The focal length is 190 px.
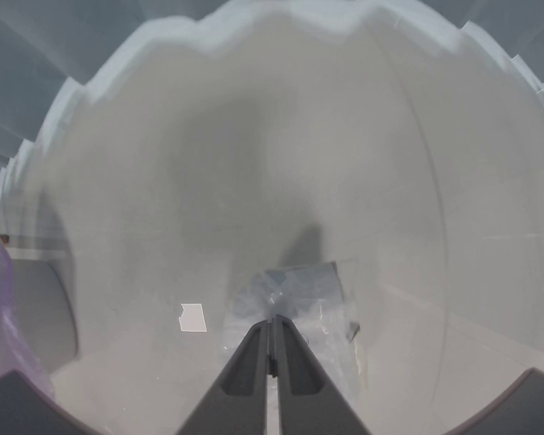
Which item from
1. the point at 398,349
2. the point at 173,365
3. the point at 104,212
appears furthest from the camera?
the point at 104,212

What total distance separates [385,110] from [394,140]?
3.4cm

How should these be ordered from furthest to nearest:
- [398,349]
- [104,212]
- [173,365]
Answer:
[104,212] > [173,365] > [398,349]

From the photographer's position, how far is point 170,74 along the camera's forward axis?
0.190 meters

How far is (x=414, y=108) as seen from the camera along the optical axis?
0.496ft

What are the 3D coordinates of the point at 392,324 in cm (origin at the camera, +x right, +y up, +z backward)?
(11.0, -9.6, -13.6)

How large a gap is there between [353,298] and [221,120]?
8.13 inches

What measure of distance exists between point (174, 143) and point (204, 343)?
20.3 cm

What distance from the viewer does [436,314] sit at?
130mm

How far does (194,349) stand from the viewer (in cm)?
15.4

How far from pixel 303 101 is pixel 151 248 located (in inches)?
8.22

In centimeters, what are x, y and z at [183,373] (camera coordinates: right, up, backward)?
(-9.7, -16.8, -15.2)

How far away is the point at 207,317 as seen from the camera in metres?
0.155

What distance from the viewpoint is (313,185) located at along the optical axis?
156 millimetres

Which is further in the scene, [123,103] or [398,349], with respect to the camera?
[123,103]

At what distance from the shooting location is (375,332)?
0.137 m

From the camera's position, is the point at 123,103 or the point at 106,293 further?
the point at 123,103

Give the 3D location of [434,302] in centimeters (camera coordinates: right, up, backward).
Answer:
(15.5, -7.9, -13.2)

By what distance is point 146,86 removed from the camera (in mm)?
193

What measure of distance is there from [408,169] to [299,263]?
13.4cm

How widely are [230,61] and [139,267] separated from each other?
0.253 metres

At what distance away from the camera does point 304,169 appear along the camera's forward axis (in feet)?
0.518

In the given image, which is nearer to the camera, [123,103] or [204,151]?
[204,151]
